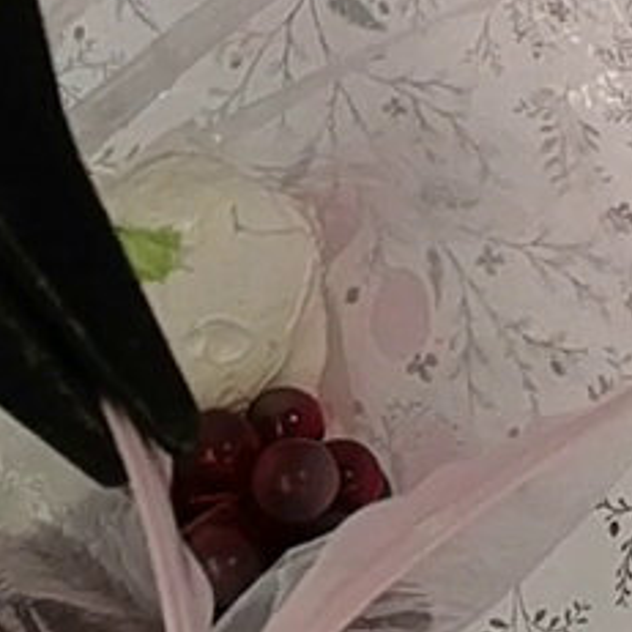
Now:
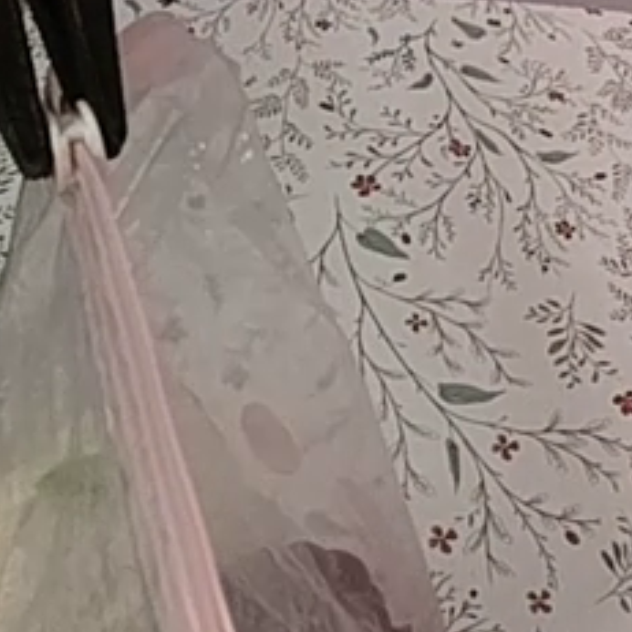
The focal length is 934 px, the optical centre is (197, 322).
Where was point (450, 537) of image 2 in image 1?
[429, 363]
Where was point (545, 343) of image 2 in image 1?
[536, 141]
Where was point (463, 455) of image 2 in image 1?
[445, 267]
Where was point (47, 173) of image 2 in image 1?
moved
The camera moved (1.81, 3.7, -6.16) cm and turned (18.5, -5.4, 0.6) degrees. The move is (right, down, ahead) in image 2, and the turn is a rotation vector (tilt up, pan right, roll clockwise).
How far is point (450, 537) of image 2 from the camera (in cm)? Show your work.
Same point in image 1: (429, 363)
Lens distortion: too large to triangulate
Estimated depth ~ 41.4 cm
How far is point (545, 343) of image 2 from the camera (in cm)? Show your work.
Same point in image 1: (536, 141)
Lens distortion: too large to triangulate
Estimated depth ~ 48.3 cm
